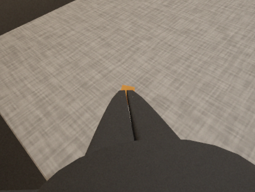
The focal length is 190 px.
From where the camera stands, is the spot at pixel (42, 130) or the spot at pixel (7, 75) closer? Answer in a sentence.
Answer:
Pretty sure it's the spot at pixel (42, 130).
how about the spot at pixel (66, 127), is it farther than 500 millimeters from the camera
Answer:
No
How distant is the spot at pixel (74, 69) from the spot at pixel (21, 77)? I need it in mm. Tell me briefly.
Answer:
Close to 105 millimeters.
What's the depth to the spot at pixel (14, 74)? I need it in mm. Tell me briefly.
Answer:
Approximately 368 millimeters.
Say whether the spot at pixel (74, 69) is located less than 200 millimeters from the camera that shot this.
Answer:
No
